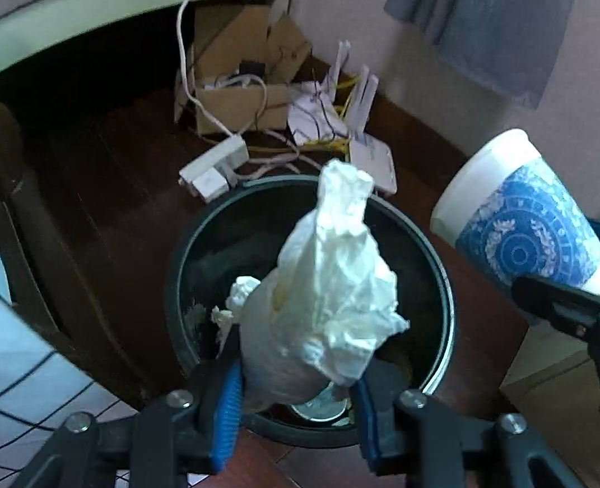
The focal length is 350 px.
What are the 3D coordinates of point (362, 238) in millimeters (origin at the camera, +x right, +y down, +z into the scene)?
(14, -1, 75)

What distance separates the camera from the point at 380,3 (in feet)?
2.032

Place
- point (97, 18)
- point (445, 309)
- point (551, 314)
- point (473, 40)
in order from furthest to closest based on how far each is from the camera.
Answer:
point (97, 18)
point (473, 40)
point (445, 309)
point (551, 314)

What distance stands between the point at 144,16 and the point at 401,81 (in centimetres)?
64.9

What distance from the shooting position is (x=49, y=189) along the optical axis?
1.808ft

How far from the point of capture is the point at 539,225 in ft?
0.393

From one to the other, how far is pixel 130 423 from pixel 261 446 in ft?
1.287

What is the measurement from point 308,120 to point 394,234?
479 millimetres

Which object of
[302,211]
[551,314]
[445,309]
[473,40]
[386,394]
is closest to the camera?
[386,394]

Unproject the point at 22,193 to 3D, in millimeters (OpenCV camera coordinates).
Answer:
(-474, -88, 439)

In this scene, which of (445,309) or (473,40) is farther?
(473,40)

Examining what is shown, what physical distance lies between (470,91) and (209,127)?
55.4cm

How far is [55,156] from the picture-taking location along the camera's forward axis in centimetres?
60.1

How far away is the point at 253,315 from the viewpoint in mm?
101

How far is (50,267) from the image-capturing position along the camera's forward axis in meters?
0.385

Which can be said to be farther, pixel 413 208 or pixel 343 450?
pixel 413 208

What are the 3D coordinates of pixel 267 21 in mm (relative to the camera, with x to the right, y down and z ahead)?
(-81, -571, 745)

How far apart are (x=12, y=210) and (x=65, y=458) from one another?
1.882 feet

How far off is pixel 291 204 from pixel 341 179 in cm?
26.9

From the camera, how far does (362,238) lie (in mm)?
75

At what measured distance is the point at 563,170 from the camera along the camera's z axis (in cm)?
54.0

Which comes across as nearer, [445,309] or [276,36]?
[445,309]

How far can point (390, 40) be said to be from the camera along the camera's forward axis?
666 mm
